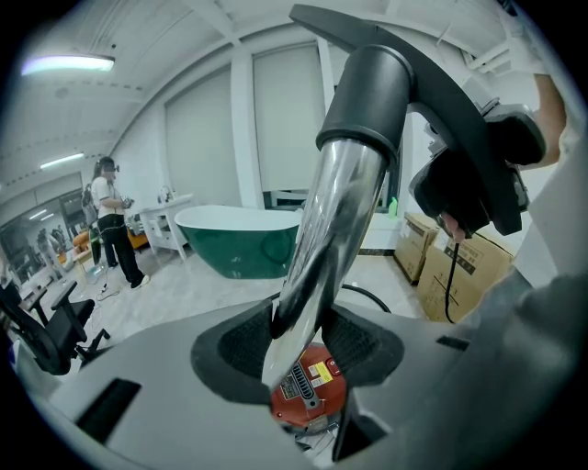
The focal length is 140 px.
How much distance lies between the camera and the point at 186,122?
1411 mm

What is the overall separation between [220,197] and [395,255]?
2.315m

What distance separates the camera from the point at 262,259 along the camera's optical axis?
112.9 centimetres

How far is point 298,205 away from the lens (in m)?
2.148

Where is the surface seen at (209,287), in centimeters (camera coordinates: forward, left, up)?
(112.9, 81.0, -52.5)

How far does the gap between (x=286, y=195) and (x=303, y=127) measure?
1063 mm

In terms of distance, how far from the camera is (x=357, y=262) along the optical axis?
1.405 metres

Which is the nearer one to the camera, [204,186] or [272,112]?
[272,112]

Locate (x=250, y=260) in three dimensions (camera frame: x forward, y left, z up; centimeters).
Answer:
(111.8, 38.4, -23.7)

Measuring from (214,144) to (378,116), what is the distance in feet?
6.987

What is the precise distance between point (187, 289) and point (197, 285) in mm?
109

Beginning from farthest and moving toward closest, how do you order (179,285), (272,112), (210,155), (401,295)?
1. (210,155)
2. (272,112)
3. (179,285)
4. (401,295)

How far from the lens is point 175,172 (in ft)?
5.716

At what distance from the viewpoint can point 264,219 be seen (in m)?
1.455

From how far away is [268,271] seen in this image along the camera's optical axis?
1.210m

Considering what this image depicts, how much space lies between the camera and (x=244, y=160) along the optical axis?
1395 mm

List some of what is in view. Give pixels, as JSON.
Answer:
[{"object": "chrome wand", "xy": [335, 229]}]

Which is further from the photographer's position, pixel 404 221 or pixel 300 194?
pixel 300 194
